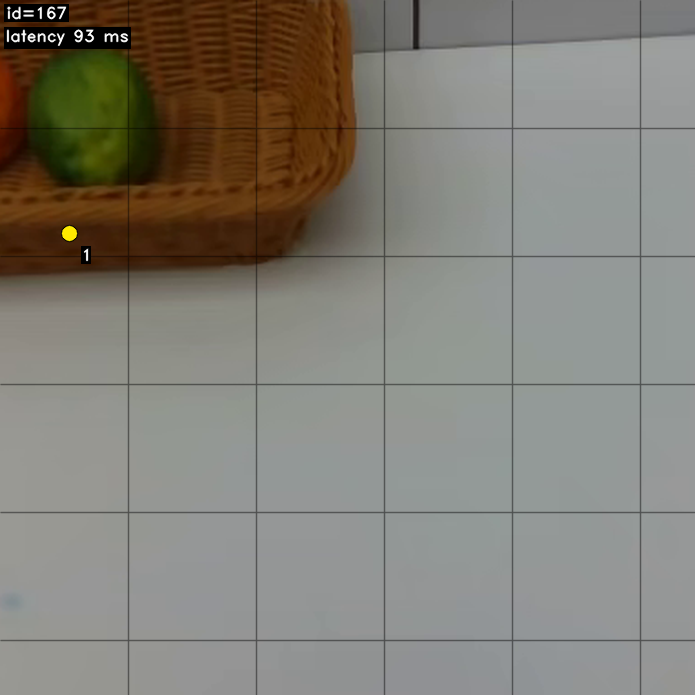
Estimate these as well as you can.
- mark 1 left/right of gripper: Left.
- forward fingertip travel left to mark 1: 0.379 metres.
